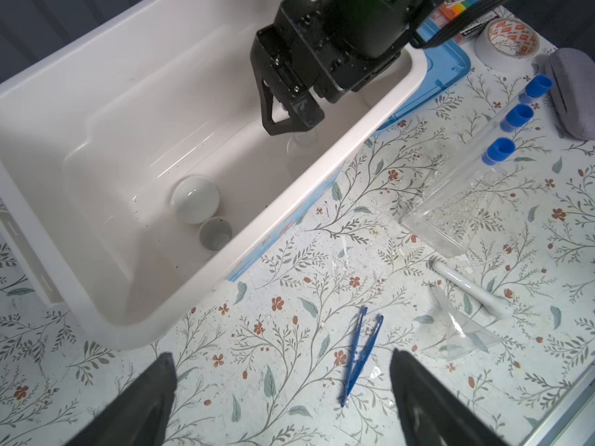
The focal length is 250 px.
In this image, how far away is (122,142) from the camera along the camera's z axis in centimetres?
28.5

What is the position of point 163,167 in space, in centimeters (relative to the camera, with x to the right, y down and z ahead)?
(-19.7, -7.7, 35.7)

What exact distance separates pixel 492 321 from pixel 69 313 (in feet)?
1.75

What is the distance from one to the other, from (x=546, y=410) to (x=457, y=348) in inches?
4.33

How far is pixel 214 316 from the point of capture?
31.0cm

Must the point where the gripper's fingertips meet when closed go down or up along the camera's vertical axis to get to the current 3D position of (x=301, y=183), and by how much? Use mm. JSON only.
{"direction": "up", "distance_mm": 78}

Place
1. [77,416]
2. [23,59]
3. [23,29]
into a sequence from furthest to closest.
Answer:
[23,59], [23,29], [77,416]

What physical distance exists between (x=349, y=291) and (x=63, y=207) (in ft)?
1.01

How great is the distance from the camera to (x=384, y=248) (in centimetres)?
35.0

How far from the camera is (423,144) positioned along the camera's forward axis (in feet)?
1.32

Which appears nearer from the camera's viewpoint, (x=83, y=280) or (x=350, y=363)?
(x=83, y=280)

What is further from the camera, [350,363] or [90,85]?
[350,363]

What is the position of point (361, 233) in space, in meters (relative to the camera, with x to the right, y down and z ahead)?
(0.088, 0.014, 0.354)

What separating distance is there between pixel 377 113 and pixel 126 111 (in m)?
0.26

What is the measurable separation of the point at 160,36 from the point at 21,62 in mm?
291

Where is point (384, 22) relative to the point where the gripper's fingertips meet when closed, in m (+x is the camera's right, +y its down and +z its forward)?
(0.057, -0.162, 0.057)

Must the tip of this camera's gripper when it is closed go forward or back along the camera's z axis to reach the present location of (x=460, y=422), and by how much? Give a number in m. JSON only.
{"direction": "back", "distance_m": 0.029}

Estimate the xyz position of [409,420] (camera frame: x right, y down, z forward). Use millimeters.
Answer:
(37, 61, 85)

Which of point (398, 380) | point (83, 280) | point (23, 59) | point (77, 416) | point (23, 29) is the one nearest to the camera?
point (398, 380)

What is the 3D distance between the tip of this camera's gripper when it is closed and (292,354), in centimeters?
23.2

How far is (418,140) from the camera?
15.94 inches

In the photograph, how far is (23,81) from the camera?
194mm

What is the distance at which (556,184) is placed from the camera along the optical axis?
39.4 centimetres

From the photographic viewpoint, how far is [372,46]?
0.17m

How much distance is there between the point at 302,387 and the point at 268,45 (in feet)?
1.05

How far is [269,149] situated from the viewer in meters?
0.38
